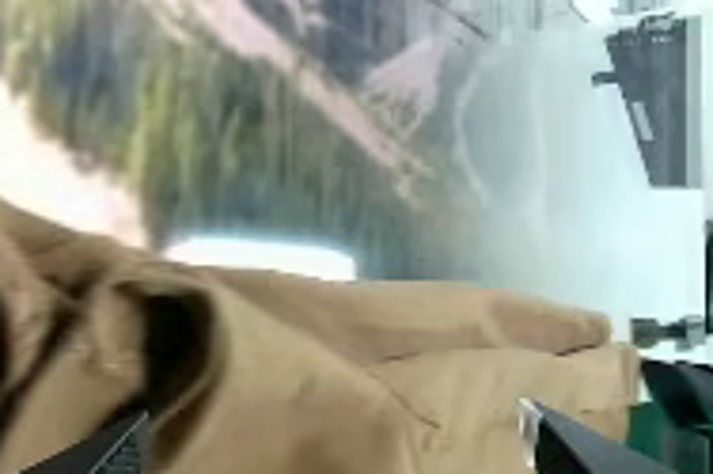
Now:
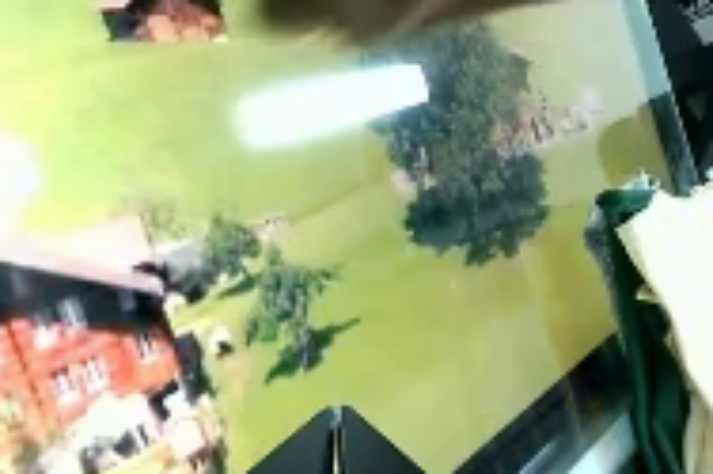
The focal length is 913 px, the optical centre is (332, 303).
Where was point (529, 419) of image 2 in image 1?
out of view
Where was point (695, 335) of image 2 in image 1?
out of view
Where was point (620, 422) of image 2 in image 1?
out of view
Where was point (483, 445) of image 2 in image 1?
out of view
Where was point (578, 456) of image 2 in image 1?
out of view
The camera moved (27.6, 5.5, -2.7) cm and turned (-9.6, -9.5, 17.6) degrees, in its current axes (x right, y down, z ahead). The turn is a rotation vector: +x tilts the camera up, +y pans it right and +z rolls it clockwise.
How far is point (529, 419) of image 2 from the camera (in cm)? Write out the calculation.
Same point in image 1: out of view, so can't triangulate
Estimated depth ≈ 80.8 cm
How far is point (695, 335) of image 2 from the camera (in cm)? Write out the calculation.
Same point in image 1: out of view, so can't triangulate
Estimated depth ≈ 91.8 cm
